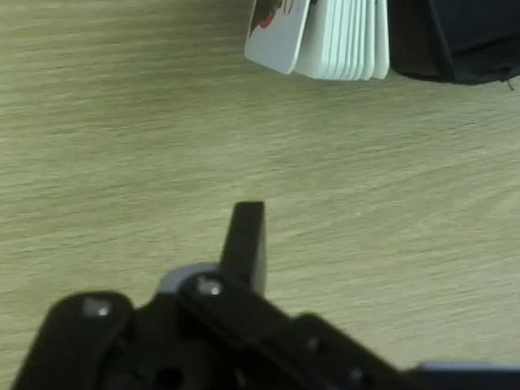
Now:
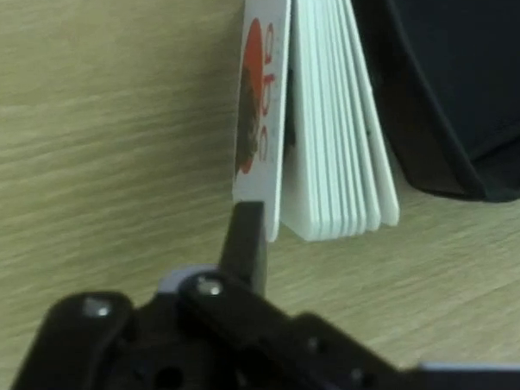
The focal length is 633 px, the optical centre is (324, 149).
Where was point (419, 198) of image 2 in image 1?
[398, 81]
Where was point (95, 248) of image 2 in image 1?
[125, 74]
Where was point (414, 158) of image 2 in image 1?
[403, 47]
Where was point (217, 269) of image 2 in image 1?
on the gripper
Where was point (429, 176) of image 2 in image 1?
[412, 62]
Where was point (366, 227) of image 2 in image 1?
[361, 75]
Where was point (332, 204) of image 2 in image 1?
[340, 51]
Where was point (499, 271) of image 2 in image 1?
[451, 153]
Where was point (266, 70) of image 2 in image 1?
out of view
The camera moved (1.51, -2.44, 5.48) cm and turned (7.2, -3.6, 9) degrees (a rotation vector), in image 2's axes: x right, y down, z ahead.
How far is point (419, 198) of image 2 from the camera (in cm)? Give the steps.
Match in image 1: (398, 81)
Lens distortion: small
Corrected for the turn = (398, 81) rotated by (-7.2, 3.6, -9) degrees = (433, 146)
Parallax in y = 146 − 198 = -52 px
Pixels from centre = 146 − 149 = -3 px
Depth = (focal length × move down − pixels from centre × move ahead) / parallax = (633 × (-2.44) − (-3) × 5.48) / (-52) = (-1544.52 − (-16.44)) / (-52) = -1528.08 / (-52) = 29.4 cm
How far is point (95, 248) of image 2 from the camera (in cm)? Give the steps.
Match in image 1: (125, 74)
Lens distortion: small
Corrected for the turn = (125, 74) rotated by (-7.2, 3.6, -9) degrees = (166, 182)
Parallax in x = 166 − 95 = 71 px
Pixels from centre = 166 − 324 = -158 px
Depth = (focal length × move right − pixels from centre × move ahead) / parallax = (633 × 1.51 − (-158) × 5.48) / 71 = (955.83 − (-865.84)) / 71 = 1821.67 / 71 = 25.7 cm
